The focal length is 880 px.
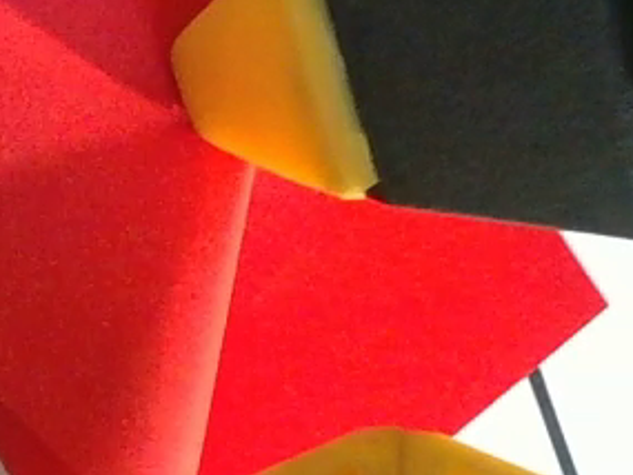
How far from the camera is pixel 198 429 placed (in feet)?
0.44

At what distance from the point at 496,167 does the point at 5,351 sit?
0.07 metres

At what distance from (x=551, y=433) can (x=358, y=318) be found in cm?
5.3

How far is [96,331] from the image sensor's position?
12.5 cm

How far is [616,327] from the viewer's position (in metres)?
0.19

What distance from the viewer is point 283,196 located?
144mm

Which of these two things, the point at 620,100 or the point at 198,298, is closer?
the point at 620,100

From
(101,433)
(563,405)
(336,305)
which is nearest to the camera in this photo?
(101,433)

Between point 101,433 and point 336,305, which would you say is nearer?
point 101,433

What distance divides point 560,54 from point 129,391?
0.245 feet

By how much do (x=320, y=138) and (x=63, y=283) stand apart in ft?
0.14

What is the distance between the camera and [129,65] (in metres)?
0.13

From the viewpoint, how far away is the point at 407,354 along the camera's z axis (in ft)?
0.51

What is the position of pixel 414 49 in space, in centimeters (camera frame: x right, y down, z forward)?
(1.1, -2.2, 9.9)

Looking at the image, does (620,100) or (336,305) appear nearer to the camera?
(620,100)

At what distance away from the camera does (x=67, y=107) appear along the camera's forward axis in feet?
0.41

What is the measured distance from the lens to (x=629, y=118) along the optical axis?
96 mm

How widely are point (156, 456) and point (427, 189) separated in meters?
0.06

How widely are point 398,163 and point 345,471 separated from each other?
0.04 metres

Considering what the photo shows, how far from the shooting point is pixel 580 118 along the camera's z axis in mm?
97

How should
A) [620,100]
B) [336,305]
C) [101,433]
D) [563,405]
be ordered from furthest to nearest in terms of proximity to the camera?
[563,405] > [336,305] > [101,433] > [620,100]

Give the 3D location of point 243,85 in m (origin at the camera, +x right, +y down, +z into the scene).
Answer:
(-0.010, -0.020, 0.116)

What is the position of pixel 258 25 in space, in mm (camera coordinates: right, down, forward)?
(-7, -26, 107)
